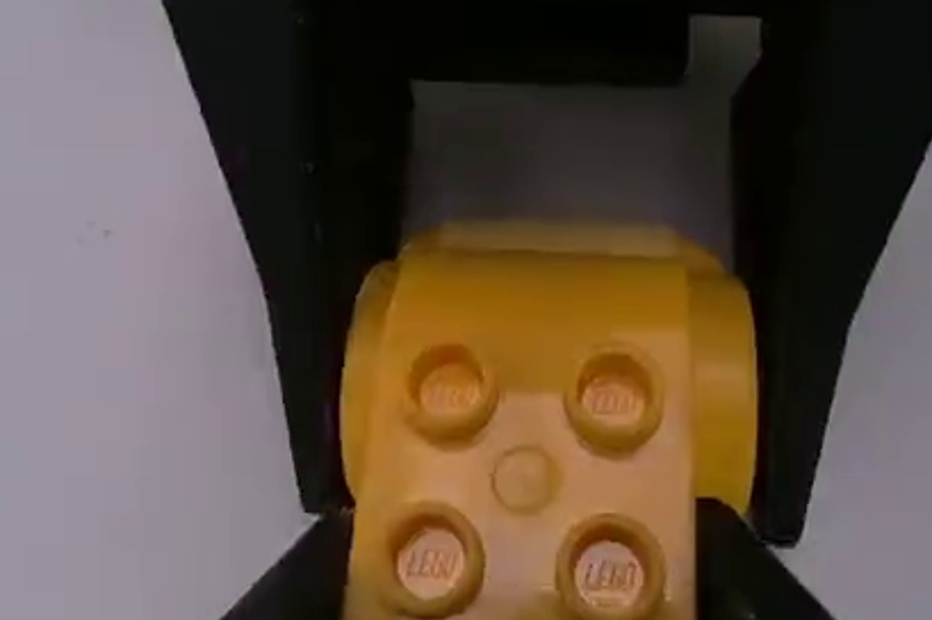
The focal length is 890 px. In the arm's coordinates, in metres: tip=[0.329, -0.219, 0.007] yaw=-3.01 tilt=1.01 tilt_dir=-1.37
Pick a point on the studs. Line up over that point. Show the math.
Studs: pixel (614, 575)
Where the gripper would land: (525, 552)
Error right in the picture ≈ 0.011 m
Error up in the picture ≈ -0.004 m
Picture right, in the arm's axes = (cos(yaw), sin(yaw)) = (cos(-3.01), sin(-3.01)) = (-0.991, -0.131)
Picture up, in the arm's axes = (-sin(yaw), cos(yaw)) = (0.131, -0.991)
Move = error right × picture right + error up × picture up = 0.011 × (-0.991, -0.131) + (-0.004) × (0.131, -0.991) = (-0.011, 0.003) m
Goal = tip + move = (0.329, -0.219) + (-0.011, 0.003) = (0.318, -0.216) m
Distance to move = √((-0.011)² + 0.003²) = 0.011 m
Already lined up (within 0.02 m)? 0.011 < 0.02, so yes
